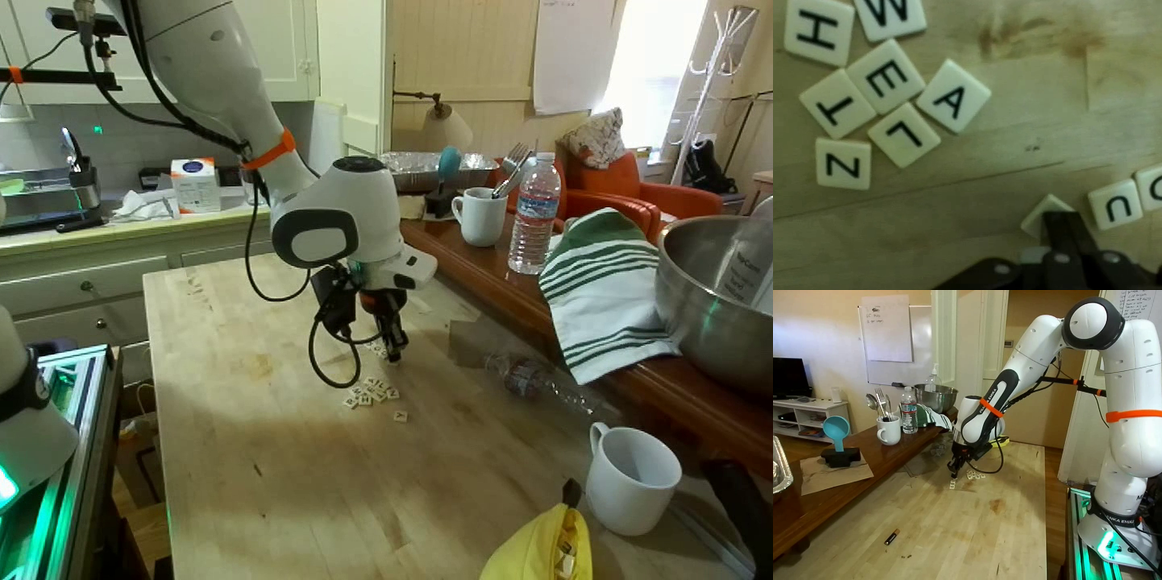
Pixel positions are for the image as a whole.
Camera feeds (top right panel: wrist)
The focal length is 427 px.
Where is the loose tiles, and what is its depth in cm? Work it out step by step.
Pixel: (899, 146)
Endpoints: (887, 115), (920, 156)
Span in pixels = sqrt((920 - 887)^2 + (156 - 115)^2) = 53 px
True span ≈ 1.8 cm
Distance = focal length * true span / span in pixels = 427 * 1.8 / 53 = 14.5 cm
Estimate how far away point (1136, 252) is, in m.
0.187
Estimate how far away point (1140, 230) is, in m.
0.181
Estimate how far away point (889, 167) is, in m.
0.158
